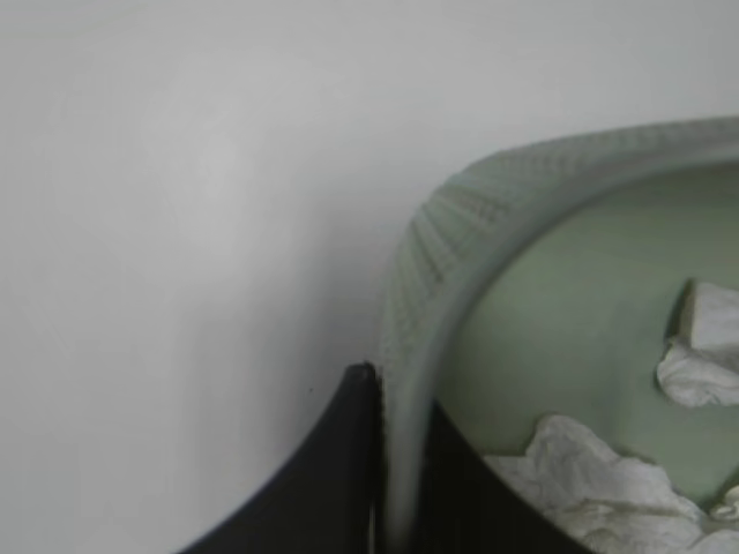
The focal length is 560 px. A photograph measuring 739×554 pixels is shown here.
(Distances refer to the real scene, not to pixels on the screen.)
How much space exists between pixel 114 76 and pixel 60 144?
0.035 m

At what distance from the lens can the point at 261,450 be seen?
24.3 centimetres

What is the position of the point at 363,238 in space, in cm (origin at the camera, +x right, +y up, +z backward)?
(-0.4, 1.0, -23.9)

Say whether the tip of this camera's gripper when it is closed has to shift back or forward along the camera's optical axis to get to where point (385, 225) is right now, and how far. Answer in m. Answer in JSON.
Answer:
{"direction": "forward", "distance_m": 0.120}

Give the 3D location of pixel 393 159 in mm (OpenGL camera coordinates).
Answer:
(9, 43, -238)

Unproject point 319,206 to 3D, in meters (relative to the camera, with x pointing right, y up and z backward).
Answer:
(-0.022, 0.023, -0.237)

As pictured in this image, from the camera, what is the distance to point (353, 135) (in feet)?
0.774

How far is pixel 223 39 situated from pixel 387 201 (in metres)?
0.092

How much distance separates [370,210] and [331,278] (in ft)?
0.109

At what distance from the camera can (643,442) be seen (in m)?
0.194

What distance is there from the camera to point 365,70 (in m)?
0.234

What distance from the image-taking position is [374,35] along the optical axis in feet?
0.766

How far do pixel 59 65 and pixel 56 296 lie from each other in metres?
0.092

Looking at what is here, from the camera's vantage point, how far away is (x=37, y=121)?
0.743 feet

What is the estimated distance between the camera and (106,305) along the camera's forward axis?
234 mm

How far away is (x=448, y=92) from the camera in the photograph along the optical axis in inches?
9.34

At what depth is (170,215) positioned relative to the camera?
233 millimetres

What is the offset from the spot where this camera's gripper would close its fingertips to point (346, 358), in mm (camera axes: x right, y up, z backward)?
(-13, -9, -123)

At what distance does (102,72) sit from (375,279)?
0.451 feet

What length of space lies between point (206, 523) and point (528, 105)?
224 millimetres

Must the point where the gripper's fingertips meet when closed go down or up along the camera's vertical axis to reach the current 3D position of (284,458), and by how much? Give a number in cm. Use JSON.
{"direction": "down", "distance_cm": 5.2}

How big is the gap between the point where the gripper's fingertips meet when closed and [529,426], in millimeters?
90
